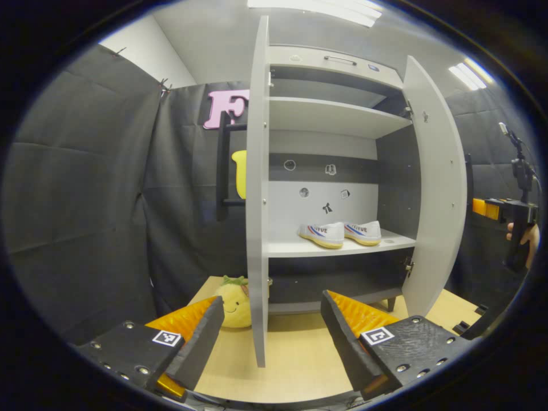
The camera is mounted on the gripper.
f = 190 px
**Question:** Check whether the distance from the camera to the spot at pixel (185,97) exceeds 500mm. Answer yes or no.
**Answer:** Yes.

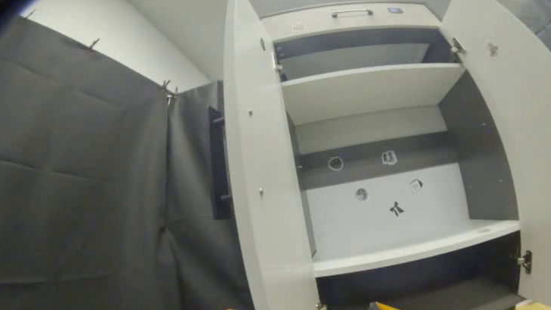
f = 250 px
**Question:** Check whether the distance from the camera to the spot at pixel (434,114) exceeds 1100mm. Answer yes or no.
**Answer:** No.

